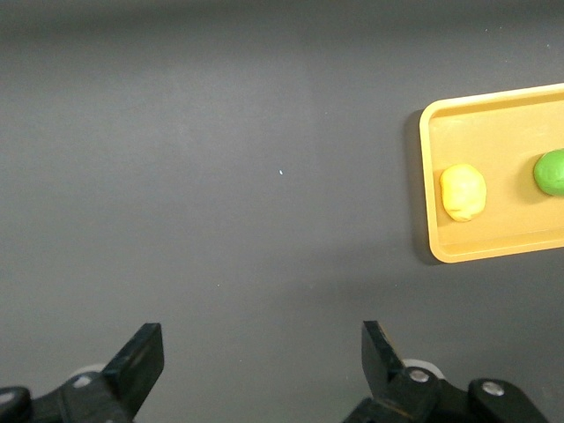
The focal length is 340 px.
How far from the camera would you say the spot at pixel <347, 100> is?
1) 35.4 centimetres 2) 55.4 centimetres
2
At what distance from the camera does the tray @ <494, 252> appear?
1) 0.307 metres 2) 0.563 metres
2
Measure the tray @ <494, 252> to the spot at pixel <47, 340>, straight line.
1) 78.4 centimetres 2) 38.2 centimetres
1
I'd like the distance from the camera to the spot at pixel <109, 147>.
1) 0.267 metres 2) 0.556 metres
2
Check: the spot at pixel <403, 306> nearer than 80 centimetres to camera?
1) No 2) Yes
2
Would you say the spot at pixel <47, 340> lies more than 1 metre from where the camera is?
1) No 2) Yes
1
